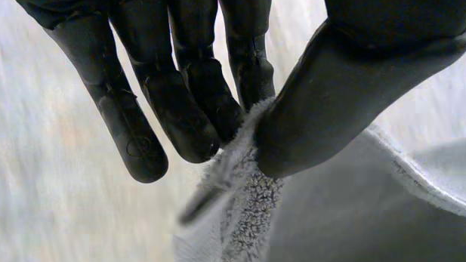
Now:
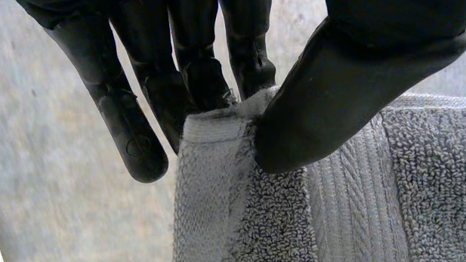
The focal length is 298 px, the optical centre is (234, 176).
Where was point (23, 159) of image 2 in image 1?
[13, 185]
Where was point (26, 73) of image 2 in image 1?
[17, 84]
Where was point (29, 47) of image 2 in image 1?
[20, 54]
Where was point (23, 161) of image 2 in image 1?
[12, 187]
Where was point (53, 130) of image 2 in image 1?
[48, 149]
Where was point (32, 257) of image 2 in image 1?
out of view
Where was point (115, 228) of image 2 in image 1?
out of view
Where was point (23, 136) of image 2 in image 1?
[12, 157]
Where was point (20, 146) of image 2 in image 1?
[8, 170]
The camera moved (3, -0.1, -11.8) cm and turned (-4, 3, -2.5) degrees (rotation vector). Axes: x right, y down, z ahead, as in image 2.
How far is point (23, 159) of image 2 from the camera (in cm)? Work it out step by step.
In image 1: (13, 185)
Lens distortion: small
With the camera's turn undone = (13, 185) rotated by (4, -3, 2.5) degrees = (-12, 154)
Disparity in x = -12 - 23 = -35 px
Pixels from centre = -12 - 234 = -246 px
Depth = (focal length × move right - pixels from centre × move ahead) / disparity = (298 × 3 - (-246) × (-11.8)) / (-35) = (894 - 2902.8) / (-35) = -2008.8 / (-35) = 57.4 cm
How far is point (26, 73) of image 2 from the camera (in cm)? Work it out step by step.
In image 1: (17, 84)
Lens distortion: small
With the camera's turn undone = (17, 84) rotated by (4, -3, 2.5) degrees = (-9, 46)
Disparity in x = -9 - 26 = -35 px
Pixels from centre = -9 - 234 = -243 px
Depth = (focal length × move right - pixels from centre × move ahead) / disparity = (298 × 3 - (-243) × (-11.8)) / (-35) = (894 - 2867.4) / (-35) = -1973.4 / (-35) = 56.4 cm
